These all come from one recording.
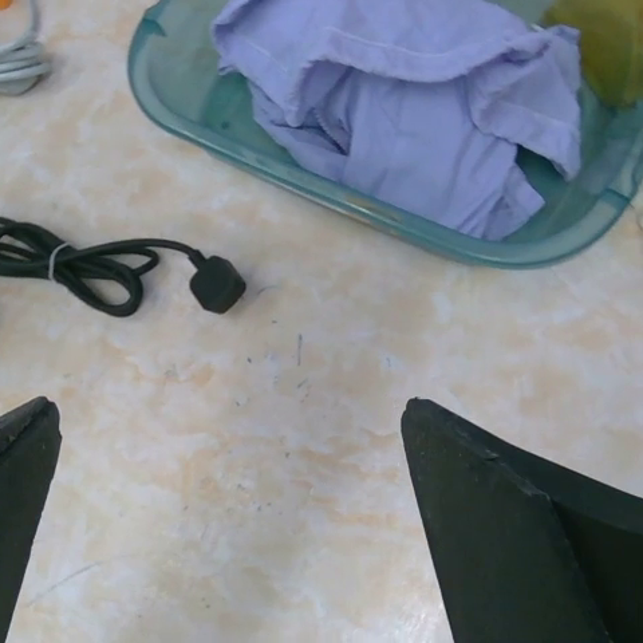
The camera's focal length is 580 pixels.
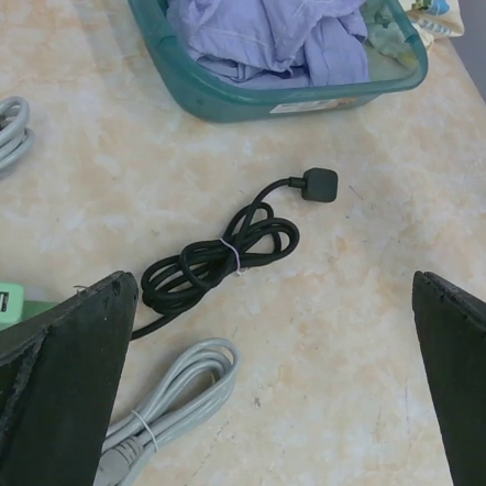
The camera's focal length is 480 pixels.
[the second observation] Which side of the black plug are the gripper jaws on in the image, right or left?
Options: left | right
left
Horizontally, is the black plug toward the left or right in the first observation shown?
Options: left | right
left
